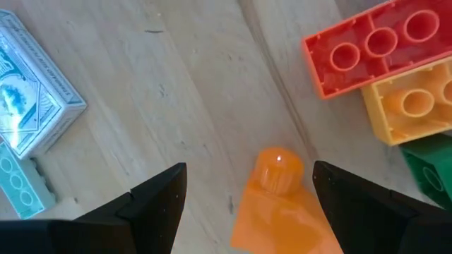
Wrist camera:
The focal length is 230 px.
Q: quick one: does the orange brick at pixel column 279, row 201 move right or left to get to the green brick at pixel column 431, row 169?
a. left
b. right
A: b
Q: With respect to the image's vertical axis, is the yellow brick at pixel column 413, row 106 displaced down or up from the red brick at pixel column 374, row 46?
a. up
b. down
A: b
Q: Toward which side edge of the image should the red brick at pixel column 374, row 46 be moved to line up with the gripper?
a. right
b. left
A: b
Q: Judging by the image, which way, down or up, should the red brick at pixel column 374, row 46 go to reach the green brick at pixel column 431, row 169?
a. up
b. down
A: b
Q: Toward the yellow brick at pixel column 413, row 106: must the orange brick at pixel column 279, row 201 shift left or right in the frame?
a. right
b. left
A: a
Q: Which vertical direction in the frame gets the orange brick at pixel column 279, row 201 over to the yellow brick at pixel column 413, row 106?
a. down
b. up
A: b
